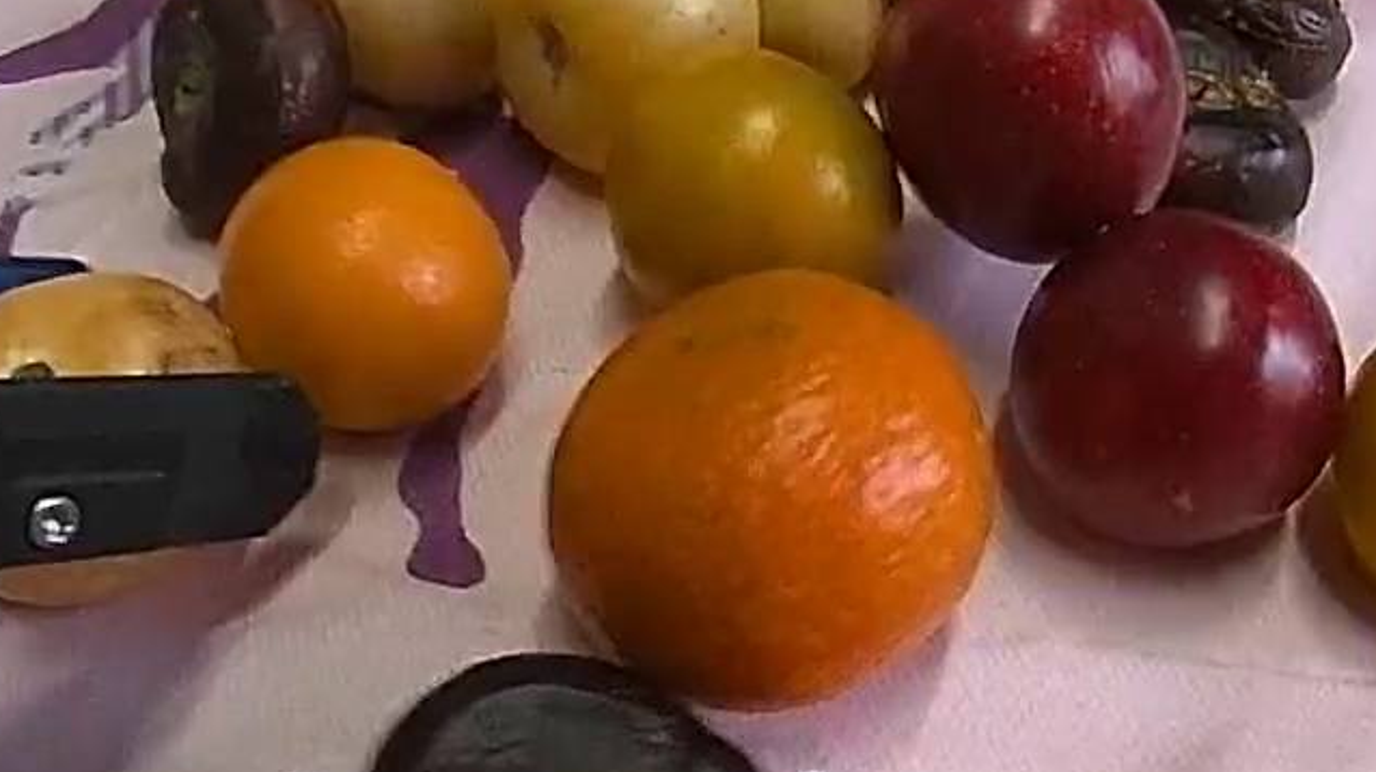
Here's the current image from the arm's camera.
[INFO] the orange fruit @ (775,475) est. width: 4.4 cm
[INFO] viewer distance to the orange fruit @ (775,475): 11.7 cm
